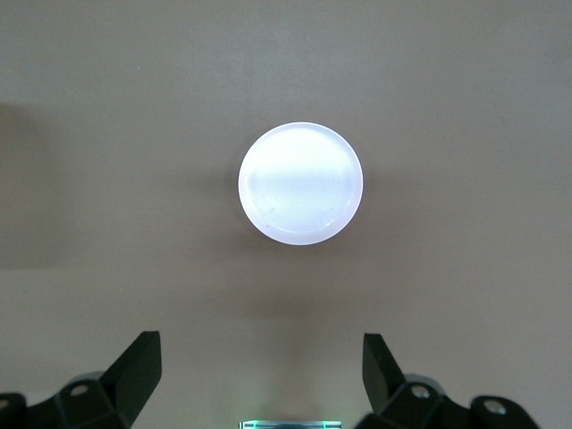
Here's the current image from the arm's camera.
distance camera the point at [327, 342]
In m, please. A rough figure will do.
0.60 meters
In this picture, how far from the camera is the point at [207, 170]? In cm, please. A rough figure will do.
52 centimeters
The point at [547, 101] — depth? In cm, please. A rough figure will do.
50 centimeters
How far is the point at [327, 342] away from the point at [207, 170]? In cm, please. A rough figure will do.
36 centimeters
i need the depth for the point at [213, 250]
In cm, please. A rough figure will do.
55 centimeters
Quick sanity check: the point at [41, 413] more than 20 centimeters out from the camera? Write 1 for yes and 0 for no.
0
